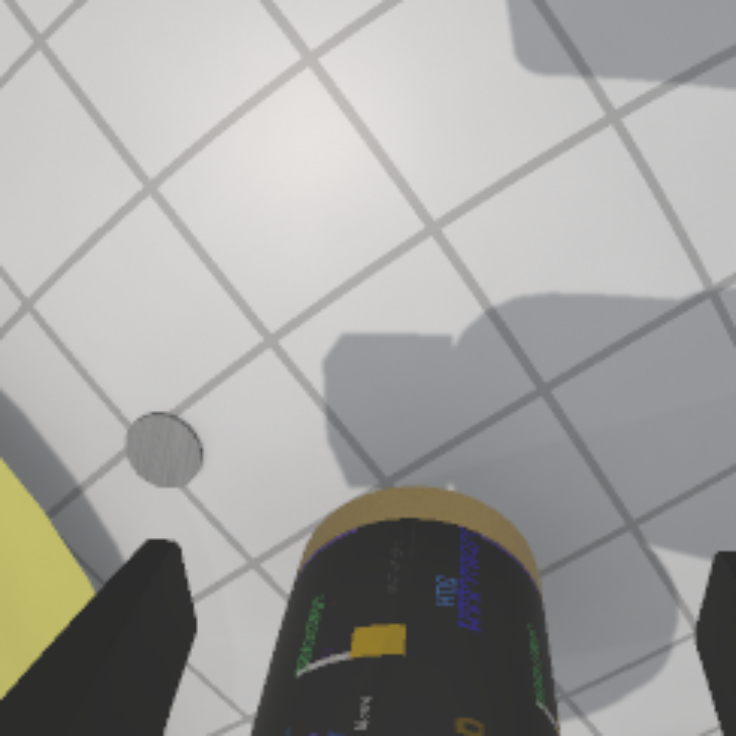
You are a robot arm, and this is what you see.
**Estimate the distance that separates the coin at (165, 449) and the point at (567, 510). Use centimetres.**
Around 10.4 cm

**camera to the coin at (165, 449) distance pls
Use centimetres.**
Around 18.9 cm

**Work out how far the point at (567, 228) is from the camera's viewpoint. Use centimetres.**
Around 16.0 cm

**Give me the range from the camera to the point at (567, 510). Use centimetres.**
Around 18.5 cm

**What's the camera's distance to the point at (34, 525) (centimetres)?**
Around 18.5 cm

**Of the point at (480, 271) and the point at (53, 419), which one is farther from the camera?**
The point at (53, 419)

